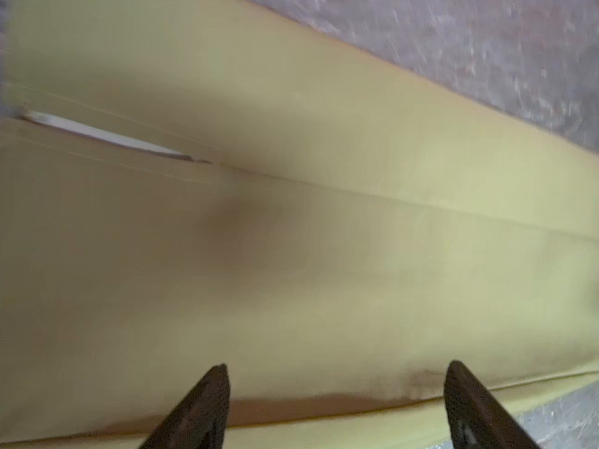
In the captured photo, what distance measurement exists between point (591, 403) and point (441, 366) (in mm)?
155

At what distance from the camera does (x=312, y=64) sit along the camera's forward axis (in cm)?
17.3

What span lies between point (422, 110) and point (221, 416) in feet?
0.584

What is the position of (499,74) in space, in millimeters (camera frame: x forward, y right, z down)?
(228, 164, -115)

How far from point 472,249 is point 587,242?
0.358 feet

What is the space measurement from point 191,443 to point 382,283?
0.128 meters

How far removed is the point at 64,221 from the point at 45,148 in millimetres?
33

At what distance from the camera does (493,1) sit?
233 mm

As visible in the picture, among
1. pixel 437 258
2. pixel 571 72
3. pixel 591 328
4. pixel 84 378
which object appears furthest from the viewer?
pixel 571 72

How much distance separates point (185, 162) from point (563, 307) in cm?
26.9

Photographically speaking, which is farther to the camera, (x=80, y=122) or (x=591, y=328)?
(x=591, y=328)

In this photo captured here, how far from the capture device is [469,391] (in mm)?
78

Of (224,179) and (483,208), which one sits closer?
(224,179)

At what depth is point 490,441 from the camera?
0.216ft

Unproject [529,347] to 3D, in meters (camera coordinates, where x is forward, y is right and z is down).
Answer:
(0.201, 0.160, 0.080)

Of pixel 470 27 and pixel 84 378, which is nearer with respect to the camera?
pixel 84 378

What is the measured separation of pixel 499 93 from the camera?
0.226 m

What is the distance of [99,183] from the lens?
0.162 metres

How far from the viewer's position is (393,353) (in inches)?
7.13

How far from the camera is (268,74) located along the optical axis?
170 millimetres

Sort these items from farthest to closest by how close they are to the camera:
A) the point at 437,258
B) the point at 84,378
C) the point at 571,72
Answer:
1. the point at 571,72
2. the point at 437,258
3. the point at 84,378

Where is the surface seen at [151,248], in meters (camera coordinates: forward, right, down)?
(0.165, -0.072, 0.010)

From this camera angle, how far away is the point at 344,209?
181 millimetres
